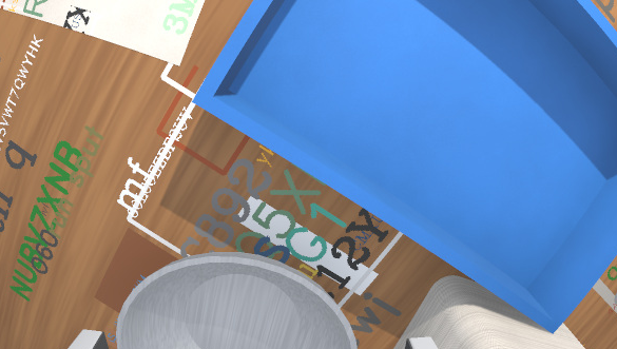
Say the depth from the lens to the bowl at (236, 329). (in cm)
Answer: 22 cm
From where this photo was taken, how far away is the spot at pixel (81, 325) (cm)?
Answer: 22 cm
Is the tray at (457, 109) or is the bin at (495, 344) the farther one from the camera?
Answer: The tray
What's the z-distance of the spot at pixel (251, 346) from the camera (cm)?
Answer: 22 cm
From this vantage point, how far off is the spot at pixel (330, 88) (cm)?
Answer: 19 cm
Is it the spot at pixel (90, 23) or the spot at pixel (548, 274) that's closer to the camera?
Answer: The spot at pixel (90, 23)
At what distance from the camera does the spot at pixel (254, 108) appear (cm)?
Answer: 18 cm
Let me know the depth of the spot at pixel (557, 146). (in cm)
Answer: 20 cm
